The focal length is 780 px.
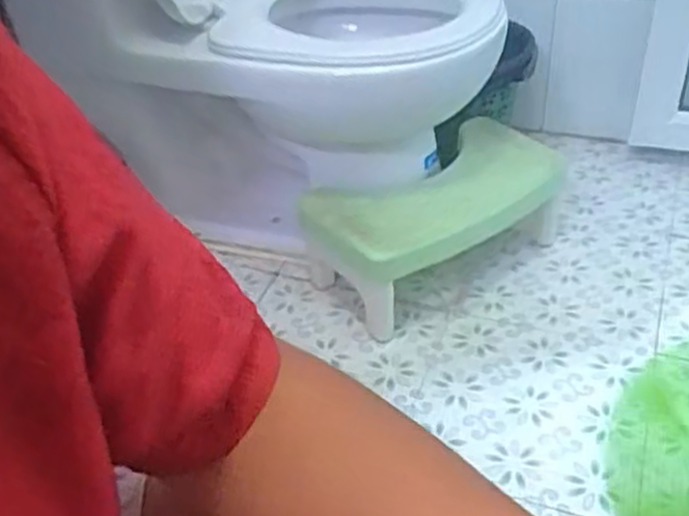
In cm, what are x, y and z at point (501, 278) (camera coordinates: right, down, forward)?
(26.7, 3.4, 131.5)

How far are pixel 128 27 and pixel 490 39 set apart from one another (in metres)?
0.55

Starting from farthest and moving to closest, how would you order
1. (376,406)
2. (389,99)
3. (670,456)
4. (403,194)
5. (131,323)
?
(403,194) → (389,99) → (670,456) → (376,406) → (131,323)

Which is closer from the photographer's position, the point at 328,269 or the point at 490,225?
the point at 490,225

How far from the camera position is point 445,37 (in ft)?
3.34

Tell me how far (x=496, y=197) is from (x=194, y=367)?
903 millimetres

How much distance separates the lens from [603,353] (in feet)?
3.74

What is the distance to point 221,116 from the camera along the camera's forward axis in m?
1.30

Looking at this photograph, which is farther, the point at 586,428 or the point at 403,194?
the point at 403,194

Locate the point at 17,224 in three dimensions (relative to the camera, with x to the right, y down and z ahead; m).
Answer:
(-0.098, -0.010, 0.237)

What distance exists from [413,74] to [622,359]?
0.51 meters

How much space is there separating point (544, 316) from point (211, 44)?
0.66 metres

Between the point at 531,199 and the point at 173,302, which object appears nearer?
the point at 173,302

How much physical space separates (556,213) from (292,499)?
3.891 ft

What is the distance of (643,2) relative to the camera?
1450mm

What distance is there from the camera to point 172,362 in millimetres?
301

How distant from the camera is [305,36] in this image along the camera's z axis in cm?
111.4

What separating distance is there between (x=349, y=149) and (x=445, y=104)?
0.18 metres

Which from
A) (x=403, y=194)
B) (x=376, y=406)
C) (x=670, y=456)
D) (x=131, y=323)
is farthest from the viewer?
(x=403, y=194)

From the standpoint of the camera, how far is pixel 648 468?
96.6 centimetres

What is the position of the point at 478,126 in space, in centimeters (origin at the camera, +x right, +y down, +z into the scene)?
(24.0, -23.4, 138.2)

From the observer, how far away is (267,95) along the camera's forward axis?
111.7 centimetres

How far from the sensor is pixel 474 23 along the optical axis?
1053 mm
